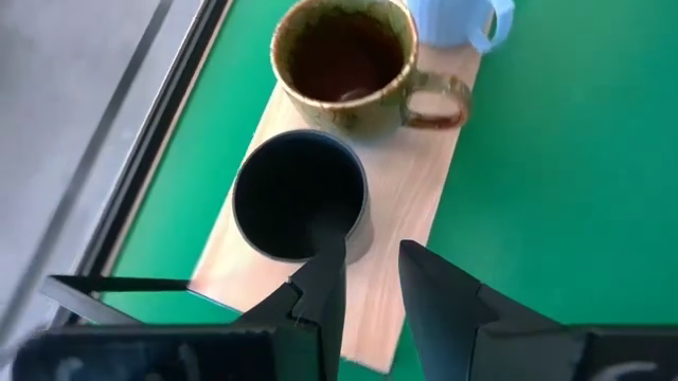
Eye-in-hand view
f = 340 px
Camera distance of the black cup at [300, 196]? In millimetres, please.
274 millimetres
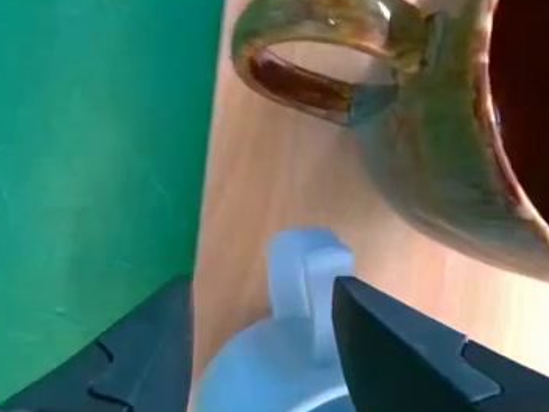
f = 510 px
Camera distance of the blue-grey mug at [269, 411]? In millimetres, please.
132 millimetres
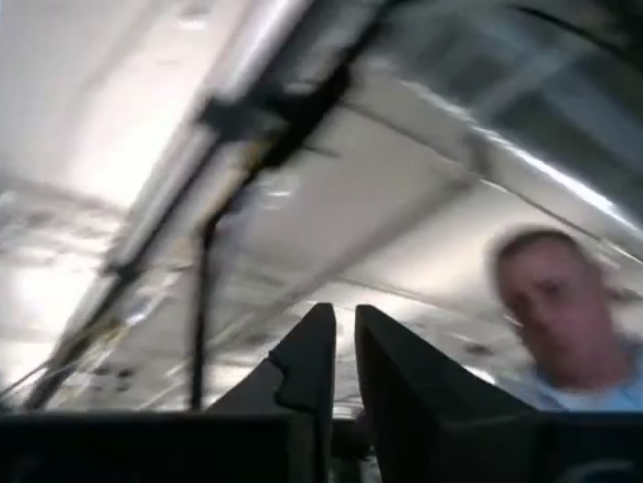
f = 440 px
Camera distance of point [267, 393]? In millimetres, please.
62 millimetres
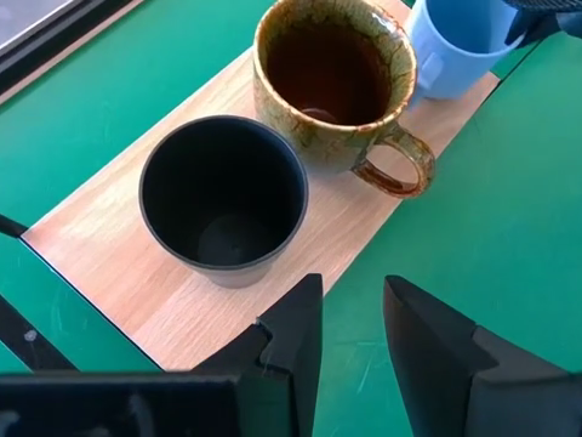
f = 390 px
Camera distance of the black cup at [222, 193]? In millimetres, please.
276 millimetres
